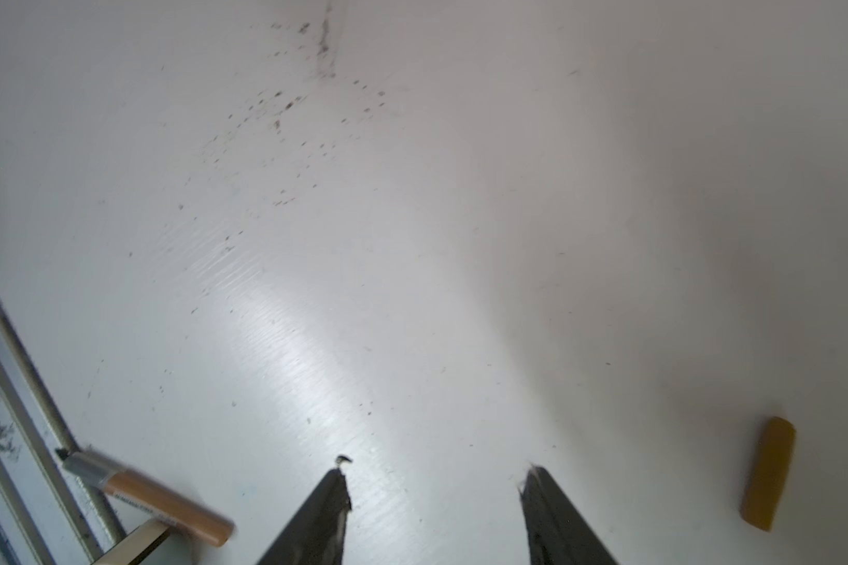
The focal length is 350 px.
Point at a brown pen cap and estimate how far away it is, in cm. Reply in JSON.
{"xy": [767, 473], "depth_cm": 19.4}
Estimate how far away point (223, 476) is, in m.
0.218
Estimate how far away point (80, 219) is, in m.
0.230
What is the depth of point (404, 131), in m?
0.221
